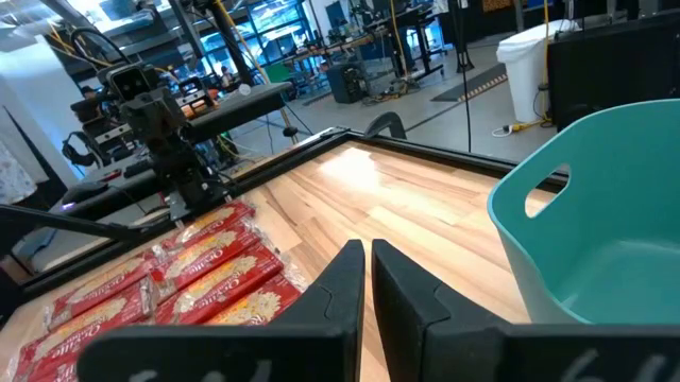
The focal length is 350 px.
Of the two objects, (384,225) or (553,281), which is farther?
(384,225)

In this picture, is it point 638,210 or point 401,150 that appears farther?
point 401,150

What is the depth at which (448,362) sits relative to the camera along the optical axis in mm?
55

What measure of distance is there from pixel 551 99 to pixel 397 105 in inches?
79.60

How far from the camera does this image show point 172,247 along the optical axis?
1.966 ft

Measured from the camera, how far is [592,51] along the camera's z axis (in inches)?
73.15

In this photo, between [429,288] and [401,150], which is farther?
[401,150]

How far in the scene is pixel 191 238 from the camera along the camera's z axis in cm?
60.5

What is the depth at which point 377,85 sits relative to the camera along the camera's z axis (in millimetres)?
4679

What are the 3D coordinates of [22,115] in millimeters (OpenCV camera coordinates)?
(-3573, -881, 3860)

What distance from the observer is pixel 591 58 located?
1.88m

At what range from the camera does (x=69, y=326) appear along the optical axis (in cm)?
47.6

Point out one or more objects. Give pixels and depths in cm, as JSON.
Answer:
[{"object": "table", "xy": [468, 244], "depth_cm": 36.6}]

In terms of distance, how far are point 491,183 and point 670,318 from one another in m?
0.25

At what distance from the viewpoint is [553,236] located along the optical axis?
0.27m

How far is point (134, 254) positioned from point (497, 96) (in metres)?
3.31

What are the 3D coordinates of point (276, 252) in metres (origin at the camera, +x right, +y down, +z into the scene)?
(-0.085, 0.083, 0.479)

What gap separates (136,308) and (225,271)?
134 mm
